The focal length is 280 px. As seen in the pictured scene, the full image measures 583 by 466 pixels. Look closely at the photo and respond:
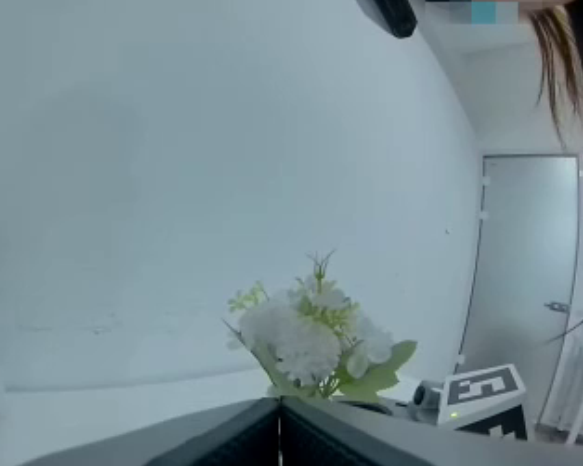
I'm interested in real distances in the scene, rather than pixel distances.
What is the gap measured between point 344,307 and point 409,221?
1.20 m

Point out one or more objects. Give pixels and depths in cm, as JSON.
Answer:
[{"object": "flowers", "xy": [312, 340], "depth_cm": 16.4}]

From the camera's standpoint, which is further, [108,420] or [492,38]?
[492,38]

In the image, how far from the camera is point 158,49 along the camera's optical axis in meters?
0.47

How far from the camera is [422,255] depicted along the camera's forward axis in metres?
1.39

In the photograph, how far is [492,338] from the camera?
2.12 metres

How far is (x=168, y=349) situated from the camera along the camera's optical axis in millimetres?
532

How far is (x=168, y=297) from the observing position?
53.0 centimetres

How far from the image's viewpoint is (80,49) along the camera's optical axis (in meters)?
0.38

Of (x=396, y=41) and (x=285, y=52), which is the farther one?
(x=396, y=41)

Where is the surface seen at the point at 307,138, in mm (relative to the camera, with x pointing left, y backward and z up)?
(-46, -769, 266)

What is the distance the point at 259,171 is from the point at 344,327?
54.6 centimetres

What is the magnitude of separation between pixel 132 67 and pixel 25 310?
487 millimetres

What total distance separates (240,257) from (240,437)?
0.58 meters

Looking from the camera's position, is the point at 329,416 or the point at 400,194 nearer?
the point at 329,416

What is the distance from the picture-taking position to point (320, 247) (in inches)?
32.93

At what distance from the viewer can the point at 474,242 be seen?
2.19m

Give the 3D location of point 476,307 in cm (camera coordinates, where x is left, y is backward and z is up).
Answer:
(-166.0, -223.2, -64.0)
